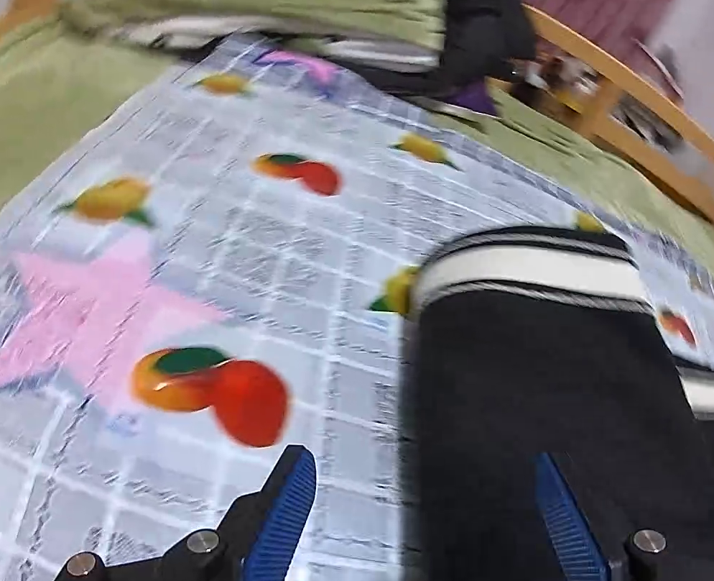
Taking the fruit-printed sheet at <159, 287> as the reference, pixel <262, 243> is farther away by 6 cm.
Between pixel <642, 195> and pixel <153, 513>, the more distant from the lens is pixel <642, 195>.
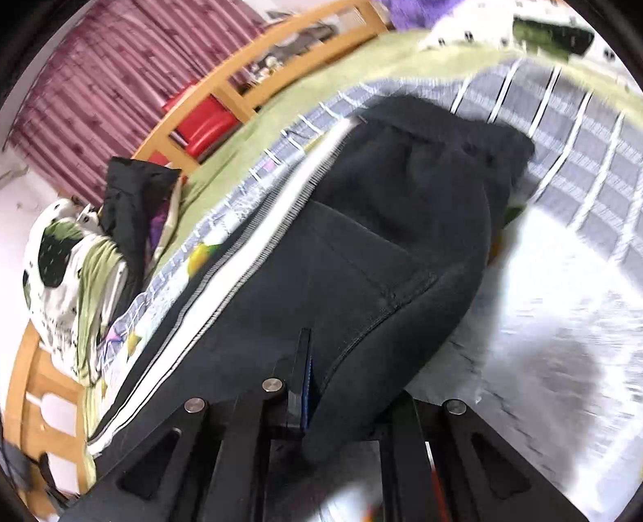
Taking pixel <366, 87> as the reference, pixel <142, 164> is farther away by 18 cm.
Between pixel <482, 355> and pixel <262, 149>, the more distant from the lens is pixel <262, 149>.
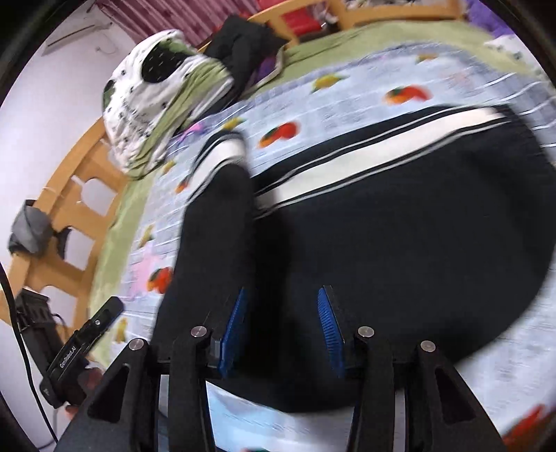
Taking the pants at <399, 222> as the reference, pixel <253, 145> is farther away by 21 cm.
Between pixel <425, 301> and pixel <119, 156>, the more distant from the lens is pixel <119, 156>.
